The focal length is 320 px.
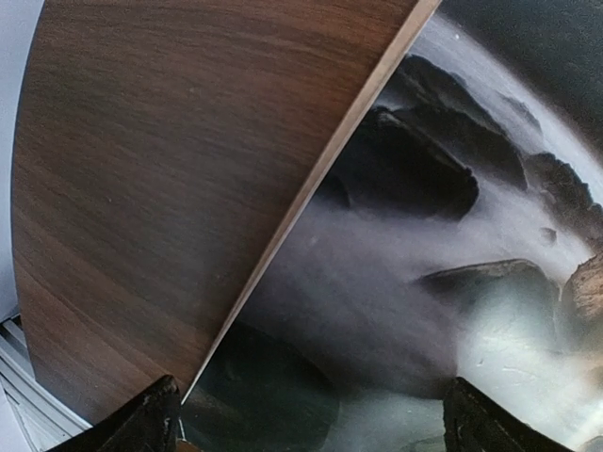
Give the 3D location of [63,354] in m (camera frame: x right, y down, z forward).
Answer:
(-0.133, 0.064, 0.128)

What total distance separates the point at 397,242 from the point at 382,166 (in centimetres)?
2.1

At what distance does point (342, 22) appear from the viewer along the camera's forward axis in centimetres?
7.1

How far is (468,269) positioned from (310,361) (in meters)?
0.057

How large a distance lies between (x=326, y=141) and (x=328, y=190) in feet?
0.042

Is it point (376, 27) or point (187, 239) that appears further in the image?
point (187, 239)

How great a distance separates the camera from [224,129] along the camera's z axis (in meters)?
0.083

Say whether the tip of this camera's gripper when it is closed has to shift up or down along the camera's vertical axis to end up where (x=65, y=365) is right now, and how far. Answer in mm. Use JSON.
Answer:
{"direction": "down", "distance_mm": 20}

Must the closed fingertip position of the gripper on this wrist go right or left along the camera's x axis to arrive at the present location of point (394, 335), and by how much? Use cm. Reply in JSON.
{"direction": "right", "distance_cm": 2.5}

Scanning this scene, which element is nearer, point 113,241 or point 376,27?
point 376,27

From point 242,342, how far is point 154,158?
0.066 metres

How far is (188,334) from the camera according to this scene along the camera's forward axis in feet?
0.343

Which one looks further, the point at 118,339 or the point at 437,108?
the point at 118,339

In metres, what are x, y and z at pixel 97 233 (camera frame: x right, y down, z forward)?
(-0.079, -0.001, 0.101)

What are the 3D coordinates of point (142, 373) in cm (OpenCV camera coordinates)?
(-7.3, 6.0, 11.7)

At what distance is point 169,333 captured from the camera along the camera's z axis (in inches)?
4.18

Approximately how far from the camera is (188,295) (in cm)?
10.0

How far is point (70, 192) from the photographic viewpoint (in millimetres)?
99

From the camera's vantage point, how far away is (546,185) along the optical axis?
7.1 cm

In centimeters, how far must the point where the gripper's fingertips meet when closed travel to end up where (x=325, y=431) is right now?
2.7

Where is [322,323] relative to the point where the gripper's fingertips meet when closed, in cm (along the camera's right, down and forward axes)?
(0.3, -2.6, 0.0)

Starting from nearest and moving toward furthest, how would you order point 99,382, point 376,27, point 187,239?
point 376,27
point 187,239
point 99,382

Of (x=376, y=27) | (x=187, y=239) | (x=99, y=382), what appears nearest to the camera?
(x=376, y=27)

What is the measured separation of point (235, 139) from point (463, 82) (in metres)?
0.063

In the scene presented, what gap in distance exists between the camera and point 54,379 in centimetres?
13.9

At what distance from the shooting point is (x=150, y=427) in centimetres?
7.2
